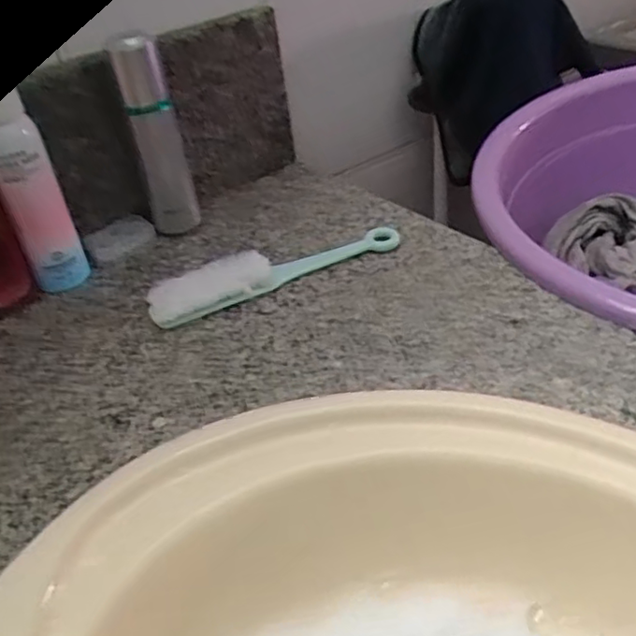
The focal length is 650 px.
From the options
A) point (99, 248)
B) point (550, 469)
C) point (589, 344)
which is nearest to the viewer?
point (550, 469)

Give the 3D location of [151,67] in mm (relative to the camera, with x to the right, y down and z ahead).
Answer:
(-132, -200, 516)

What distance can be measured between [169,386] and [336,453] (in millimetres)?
132

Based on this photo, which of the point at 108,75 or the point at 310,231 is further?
the point at 310,231

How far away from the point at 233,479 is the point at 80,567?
88 mm

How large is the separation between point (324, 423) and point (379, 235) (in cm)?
21.4

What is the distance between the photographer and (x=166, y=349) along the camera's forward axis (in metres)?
0.46

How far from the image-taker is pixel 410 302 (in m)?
0.48

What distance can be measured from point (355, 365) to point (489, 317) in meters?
0.10

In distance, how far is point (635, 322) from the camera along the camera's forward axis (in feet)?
1.41

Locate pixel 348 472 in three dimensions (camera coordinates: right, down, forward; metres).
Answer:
(0.017, 0.087, 0.365)

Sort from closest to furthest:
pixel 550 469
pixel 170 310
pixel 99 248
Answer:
pixel 550 469
pixel 170 310
pixel 99 248

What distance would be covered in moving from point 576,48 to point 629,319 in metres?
0.46

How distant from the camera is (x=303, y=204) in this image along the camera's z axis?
61.5 centimetres

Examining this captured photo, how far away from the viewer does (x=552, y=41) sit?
0.74 metres

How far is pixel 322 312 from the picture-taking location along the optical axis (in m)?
0.48

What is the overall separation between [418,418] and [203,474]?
126mm

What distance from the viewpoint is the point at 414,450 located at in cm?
36.5

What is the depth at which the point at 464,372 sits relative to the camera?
412 mm

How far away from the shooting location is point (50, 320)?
20.01 inches

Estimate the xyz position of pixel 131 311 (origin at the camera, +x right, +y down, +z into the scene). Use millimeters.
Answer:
(-147, -5, 510)

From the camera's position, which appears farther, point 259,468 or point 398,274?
point 398,274

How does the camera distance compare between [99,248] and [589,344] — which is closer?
[589,344]
